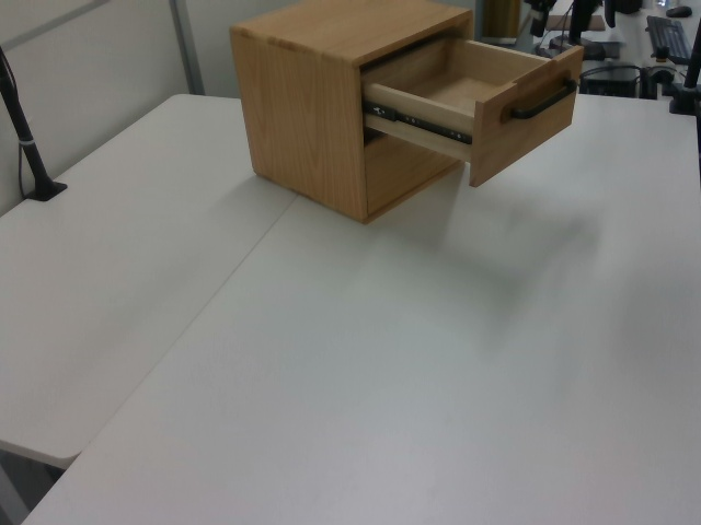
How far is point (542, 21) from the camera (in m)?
0.951
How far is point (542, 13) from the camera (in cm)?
94.4
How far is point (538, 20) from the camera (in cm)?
94.9
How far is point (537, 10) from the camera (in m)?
0.945
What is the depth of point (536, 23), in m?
0.954
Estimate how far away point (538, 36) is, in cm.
96.6
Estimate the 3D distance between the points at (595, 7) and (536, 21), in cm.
10.5
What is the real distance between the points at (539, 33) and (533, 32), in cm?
0.8
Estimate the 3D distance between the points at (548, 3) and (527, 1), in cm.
2.9
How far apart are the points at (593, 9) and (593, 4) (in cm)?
0.7
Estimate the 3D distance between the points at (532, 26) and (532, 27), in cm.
0.2
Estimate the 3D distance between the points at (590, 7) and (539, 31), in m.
0.097
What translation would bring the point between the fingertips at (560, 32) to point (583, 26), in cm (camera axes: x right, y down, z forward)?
3.9, -1.3, 1.4
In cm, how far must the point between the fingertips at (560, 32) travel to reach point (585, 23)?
4.5
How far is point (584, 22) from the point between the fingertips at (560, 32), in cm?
4.5
